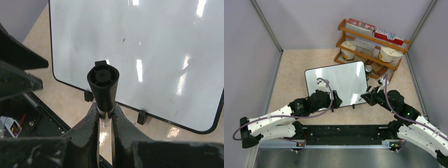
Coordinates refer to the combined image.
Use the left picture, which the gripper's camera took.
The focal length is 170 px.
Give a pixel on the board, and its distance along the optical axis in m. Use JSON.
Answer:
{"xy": [154, 44], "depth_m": 0.282}

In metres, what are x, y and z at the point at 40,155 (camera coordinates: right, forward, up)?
(-0.014, 0.032, -0.014)

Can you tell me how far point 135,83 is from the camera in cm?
31.9

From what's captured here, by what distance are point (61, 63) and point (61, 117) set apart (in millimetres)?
149

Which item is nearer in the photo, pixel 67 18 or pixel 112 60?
pixel 112 60

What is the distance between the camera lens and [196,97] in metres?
0.26

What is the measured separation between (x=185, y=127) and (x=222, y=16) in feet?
0.57

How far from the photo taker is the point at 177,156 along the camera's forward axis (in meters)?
0.03

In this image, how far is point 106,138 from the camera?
37.1cm

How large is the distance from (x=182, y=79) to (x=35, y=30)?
0.63m

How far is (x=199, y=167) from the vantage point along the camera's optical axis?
31mm

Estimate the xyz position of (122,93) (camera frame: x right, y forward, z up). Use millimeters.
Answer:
(22, 342, -20)

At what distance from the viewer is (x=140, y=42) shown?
29.5cm

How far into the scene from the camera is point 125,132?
0.08 meters

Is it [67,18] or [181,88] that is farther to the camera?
[67,18]

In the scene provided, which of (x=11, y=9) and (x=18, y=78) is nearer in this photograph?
(x=18, y=78)

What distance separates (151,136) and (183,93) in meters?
0.11

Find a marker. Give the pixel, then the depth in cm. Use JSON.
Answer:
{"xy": [103, 82], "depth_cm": 7.8}

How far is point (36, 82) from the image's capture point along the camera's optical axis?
0.21 m
